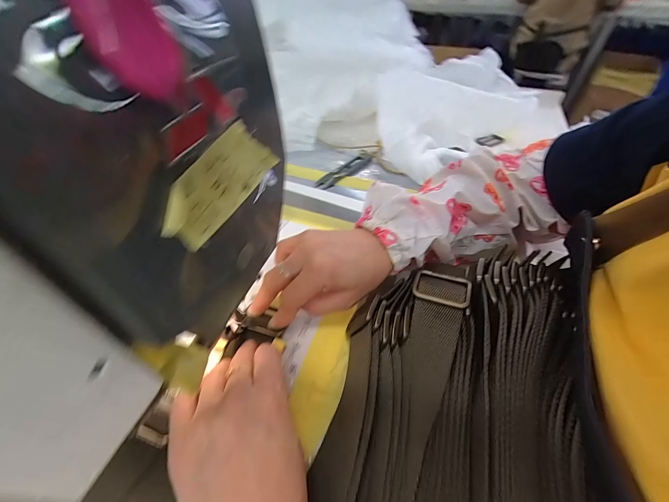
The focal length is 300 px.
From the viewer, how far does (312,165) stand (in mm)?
478

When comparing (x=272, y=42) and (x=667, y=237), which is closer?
(x=667, y=237)

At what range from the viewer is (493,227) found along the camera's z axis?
0.286 m

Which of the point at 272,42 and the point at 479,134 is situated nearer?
the point at 272,42

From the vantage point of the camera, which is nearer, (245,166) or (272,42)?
(245,166)

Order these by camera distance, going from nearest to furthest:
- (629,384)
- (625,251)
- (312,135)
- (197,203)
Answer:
(197,203), (629,384), (625,251), (312,135)

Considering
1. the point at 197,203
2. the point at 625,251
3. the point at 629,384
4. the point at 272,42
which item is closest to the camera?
the point at 197,203

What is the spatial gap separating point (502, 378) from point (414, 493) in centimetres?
9.5

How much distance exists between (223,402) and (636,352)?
238mm

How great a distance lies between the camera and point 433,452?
18.2 cm

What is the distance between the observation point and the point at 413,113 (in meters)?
0.499

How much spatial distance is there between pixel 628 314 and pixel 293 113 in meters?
0.459

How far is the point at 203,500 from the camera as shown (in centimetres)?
15.0

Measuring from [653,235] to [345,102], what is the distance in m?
0.479

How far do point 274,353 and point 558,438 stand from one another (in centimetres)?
18.5

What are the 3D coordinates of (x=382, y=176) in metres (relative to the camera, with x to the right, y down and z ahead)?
(0.071, -0.110, 0.443)

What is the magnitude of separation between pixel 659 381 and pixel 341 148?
1.427 feet

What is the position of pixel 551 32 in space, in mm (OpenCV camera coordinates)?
(1425, -1435, 1971)

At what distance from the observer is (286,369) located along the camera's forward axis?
0.247 metres

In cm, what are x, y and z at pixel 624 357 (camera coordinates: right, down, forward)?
(17.0, 6.2, 17.6)

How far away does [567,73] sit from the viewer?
2012 millimetres

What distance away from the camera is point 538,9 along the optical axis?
1917 millimetres

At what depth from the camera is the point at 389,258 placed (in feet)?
0.821
